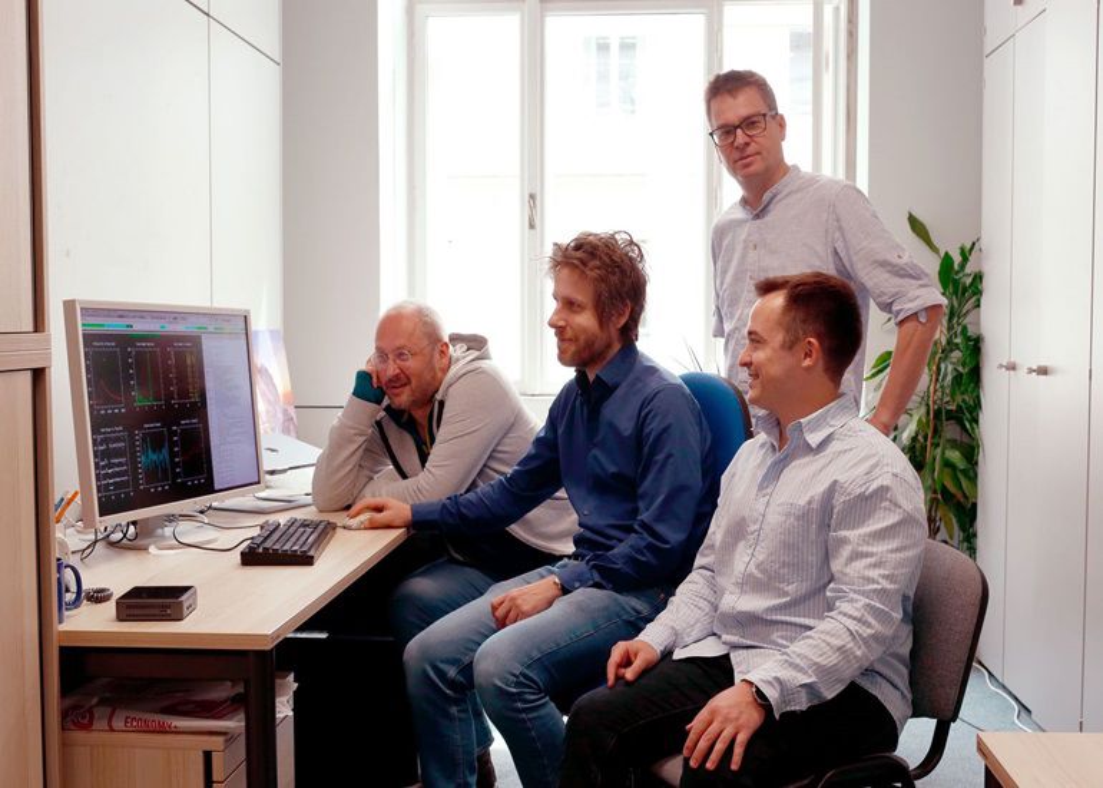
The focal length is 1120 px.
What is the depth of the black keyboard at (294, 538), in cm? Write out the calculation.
Edges: (241, 564), (336, 524)
Real span ≈ 20.3 cm
Apparent span = √((336 - 241)² + (564 - 524)²) = 103 px
Depth = focal length · real span / apparent span = 1120 · 20.3 / 103 = 220.7 cm
